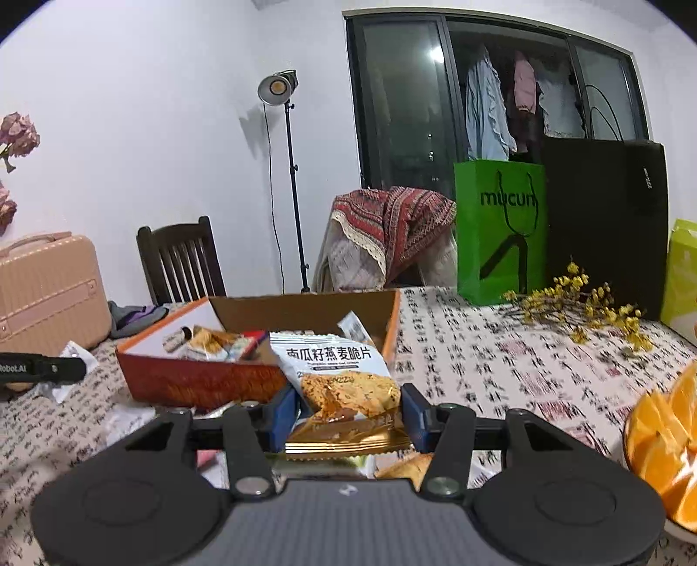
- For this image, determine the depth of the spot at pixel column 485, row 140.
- 84.5 inches
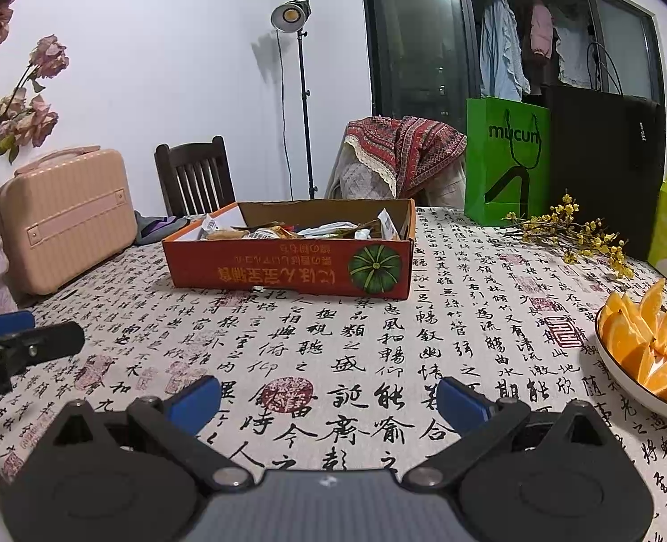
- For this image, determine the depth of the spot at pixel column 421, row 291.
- 15.4 inches
